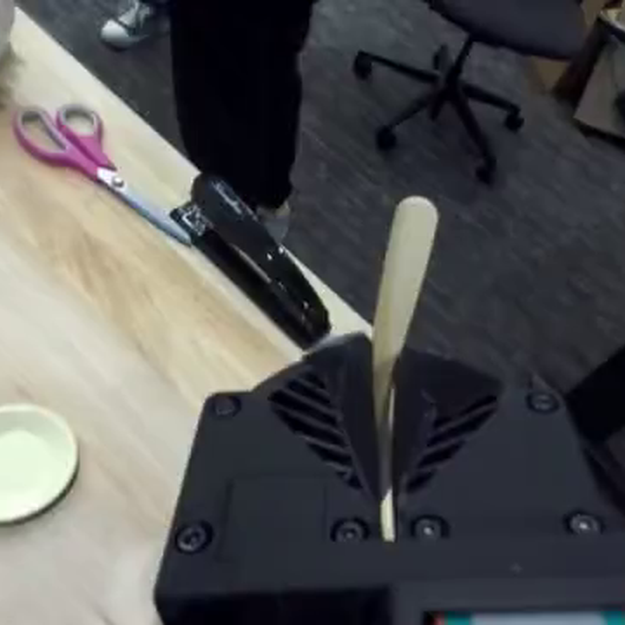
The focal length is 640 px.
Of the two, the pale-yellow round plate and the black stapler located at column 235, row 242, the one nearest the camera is the pale-yellow round plate.
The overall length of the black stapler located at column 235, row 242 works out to 172 millimetres.
